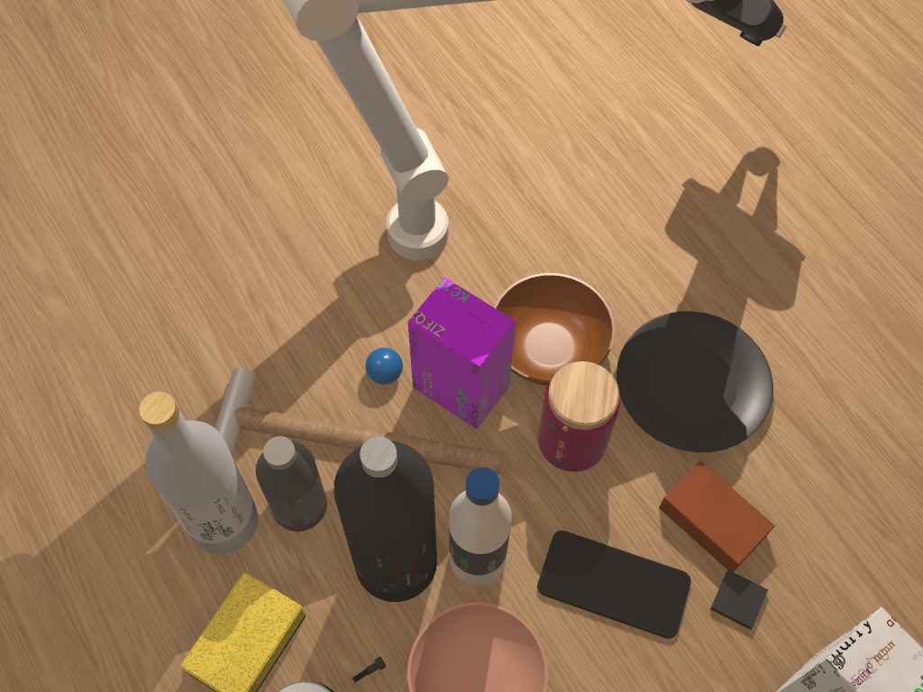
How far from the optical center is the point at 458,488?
122.4 cm

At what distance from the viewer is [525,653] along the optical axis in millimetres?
1131

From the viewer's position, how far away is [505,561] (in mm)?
1169

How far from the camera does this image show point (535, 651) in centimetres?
112.3

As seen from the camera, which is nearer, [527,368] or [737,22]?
[737,22]

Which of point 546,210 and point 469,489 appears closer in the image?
point 469,489

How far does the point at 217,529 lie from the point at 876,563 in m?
0.693

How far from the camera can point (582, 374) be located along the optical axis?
114.3cm

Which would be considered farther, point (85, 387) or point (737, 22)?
point (85, 387)

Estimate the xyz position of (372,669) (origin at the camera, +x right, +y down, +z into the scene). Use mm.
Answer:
(-90, 328, 1126)

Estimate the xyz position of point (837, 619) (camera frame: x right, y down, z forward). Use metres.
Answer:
(0.392, 0.285, 1.161)

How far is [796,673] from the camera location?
1119 millimetres

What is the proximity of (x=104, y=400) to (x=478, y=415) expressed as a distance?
42.9 centimetres

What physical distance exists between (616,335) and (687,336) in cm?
8.3

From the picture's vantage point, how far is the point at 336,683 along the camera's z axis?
1.128 meters

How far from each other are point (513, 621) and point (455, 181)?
1.852 feet

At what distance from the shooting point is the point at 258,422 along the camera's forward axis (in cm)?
123.3
